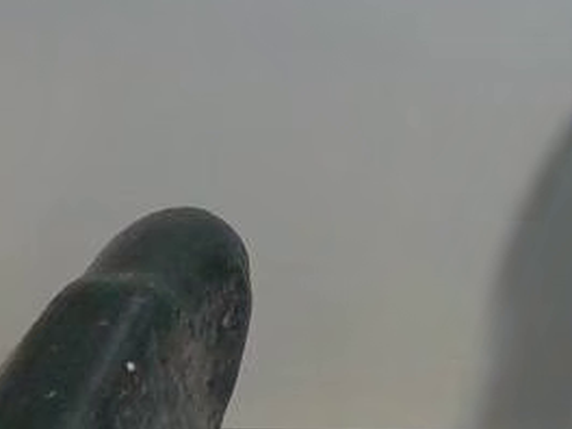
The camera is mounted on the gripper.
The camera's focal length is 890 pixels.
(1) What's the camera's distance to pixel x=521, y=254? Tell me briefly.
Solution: The depth is 20.2 centimetres.
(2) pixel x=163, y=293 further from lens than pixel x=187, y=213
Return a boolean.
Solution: false
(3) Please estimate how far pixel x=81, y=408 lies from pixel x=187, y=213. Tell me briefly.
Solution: Estimated: 4.1 centimetres.
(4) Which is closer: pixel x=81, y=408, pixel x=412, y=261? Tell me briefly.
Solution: Looks like pixel x=81, y=408.
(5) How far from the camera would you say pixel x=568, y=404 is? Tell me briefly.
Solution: Somewhere near 21.7 centimetres.
